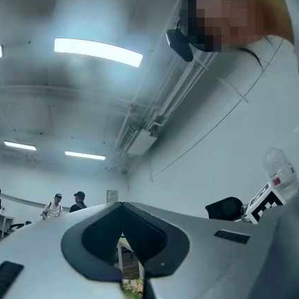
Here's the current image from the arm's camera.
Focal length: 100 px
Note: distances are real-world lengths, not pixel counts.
The spot at [63, 166] and the spot at [158, 80] sit about 14.9 ft from each other.
Between the spot at [161, 183] and the spot at [148, 188], the greater distance from the camera belongs to the spot at [148, 188].
The distance from the spot at [161, 186] to the spot at [148, 188] is 2.1 ft.
From the viewpoint of this photo, the spot at [63, 166] is 11.0 ft away.
